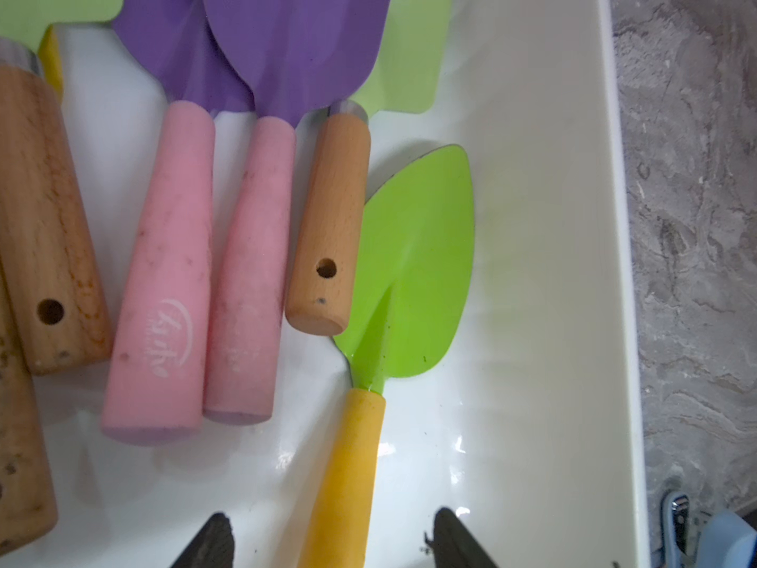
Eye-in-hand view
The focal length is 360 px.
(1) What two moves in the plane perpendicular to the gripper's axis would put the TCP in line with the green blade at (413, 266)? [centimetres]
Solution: 3.7 to the right, 3.7 up
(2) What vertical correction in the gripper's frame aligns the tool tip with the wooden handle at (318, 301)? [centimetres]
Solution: 4.2 up
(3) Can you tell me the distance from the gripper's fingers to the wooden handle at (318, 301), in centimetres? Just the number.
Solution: 6.1
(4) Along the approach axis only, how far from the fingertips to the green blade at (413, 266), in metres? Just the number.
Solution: 0.094
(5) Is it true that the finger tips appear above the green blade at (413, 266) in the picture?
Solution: no
